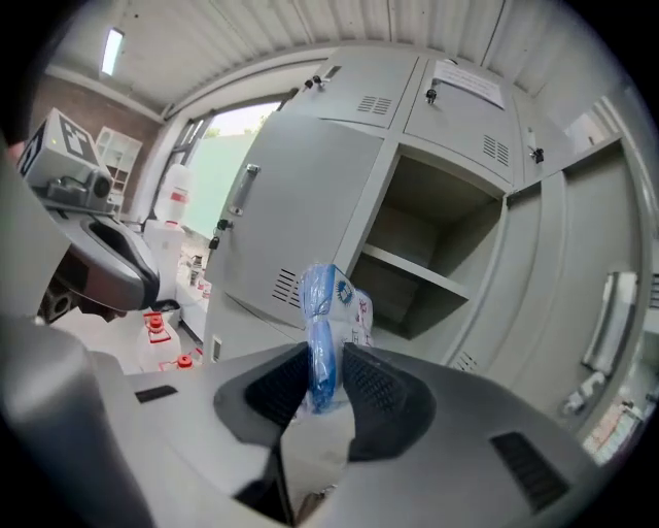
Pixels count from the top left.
> Which has the larger depth value, the crinkly blue-and-white plastic packet @ 327,310 or the surface at 426,334?
the surface at 426,334
> Find which of the surface at 249,301 and the surface at 207,291 lies farther from the camera.
the surface at 207,291
> How much distance lies between the crinkly blue-and-white plastic packet @ 327,310 and the surface at 345,179, point to point, in cm?
24.2cm
> Is the surface at 345,179 further back in the scene than the surface at 383,220? Answer yes or no.
no
> What's the range from the camera to the surface at 453,178, in cm?
25.5cm
> Give the depth of the surface at 194,269 relative to the camera. Use cm.
113.1cm
